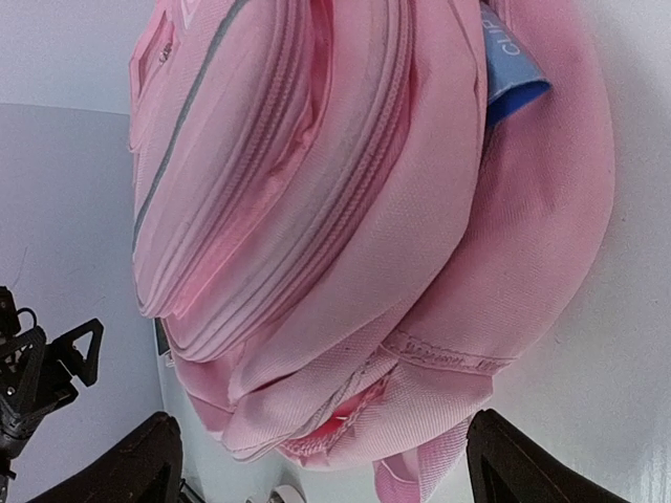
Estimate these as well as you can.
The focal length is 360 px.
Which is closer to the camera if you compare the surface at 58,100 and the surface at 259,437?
the surface at 259,437
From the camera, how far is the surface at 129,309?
62.7 cm
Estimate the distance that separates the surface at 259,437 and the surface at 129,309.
63.2 cm
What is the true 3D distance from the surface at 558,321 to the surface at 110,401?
70.9 cm
